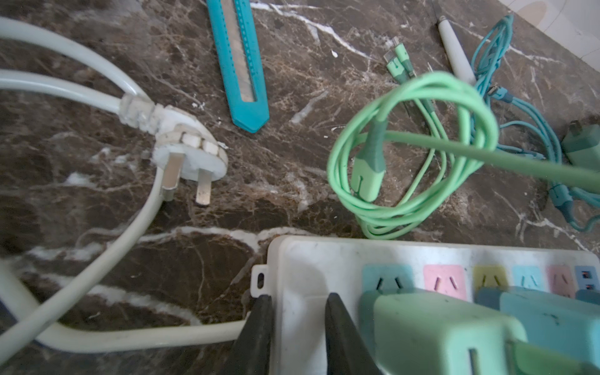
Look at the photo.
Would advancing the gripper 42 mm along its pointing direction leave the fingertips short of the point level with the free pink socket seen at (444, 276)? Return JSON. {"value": false}
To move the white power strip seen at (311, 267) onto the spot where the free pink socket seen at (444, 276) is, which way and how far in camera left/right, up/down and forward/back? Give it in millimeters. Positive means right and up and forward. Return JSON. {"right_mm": 81, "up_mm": -15, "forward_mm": 27}
